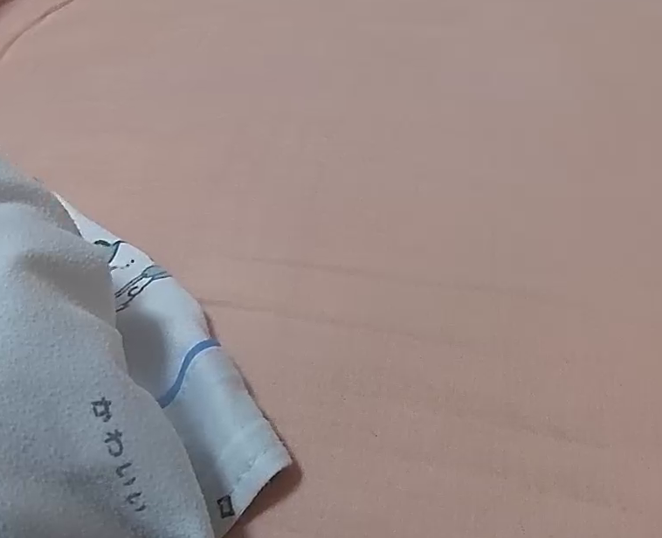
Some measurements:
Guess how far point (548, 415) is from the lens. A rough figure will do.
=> I'd say 125 millimeters.
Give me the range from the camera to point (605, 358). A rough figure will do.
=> Somewhere near 132 millimeters.
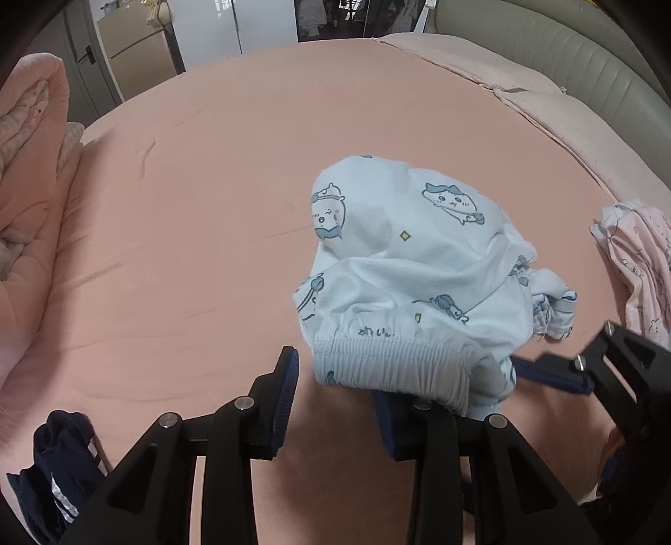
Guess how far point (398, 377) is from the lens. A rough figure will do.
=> I'd say 91 millimeters.
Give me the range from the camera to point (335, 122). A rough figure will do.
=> Somewhere near 300 millimeters.
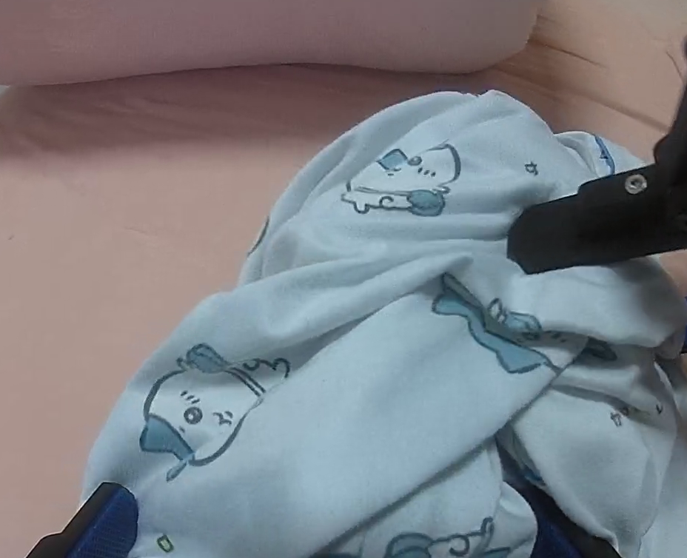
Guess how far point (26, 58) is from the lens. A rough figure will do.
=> I'd say 251 millimeters.
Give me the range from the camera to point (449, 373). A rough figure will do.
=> Somewhere near 96 millimeters.
